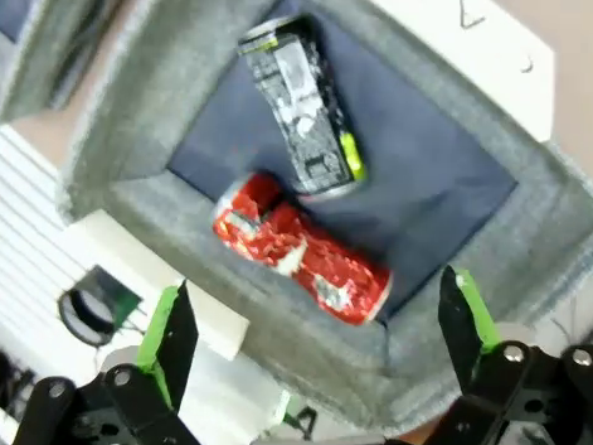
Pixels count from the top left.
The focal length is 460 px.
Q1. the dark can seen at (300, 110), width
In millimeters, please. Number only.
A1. 41

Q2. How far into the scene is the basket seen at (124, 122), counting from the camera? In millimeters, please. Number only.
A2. 297

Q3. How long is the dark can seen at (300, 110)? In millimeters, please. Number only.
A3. 114

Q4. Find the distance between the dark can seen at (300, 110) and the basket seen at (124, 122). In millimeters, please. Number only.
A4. 122

